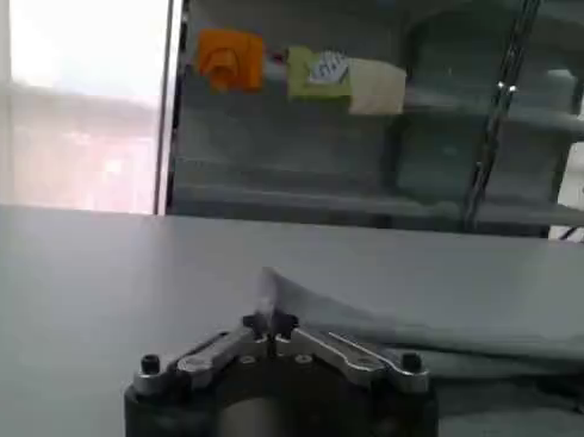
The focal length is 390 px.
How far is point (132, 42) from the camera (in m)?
1.485
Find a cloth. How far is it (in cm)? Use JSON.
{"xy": [231, 49], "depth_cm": 103.0}
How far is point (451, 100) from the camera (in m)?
1.270
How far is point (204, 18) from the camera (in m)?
1.366
